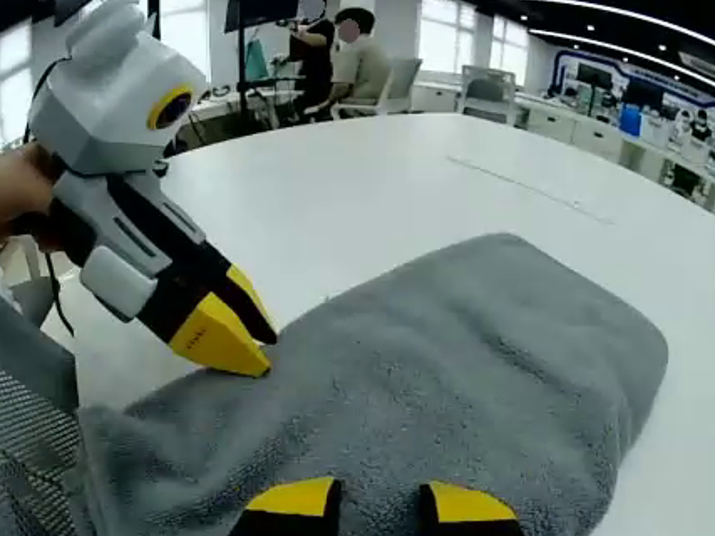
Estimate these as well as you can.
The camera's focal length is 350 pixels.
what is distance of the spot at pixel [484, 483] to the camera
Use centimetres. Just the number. 10
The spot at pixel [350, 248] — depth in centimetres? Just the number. 30
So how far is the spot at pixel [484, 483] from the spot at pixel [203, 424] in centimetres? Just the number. 11
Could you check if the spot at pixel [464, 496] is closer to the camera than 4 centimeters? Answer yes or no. no
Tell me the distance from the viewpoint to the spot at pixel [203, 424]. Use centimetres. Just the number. 13
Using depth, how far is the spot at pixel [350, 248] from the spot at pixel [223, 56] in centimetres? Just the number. 370
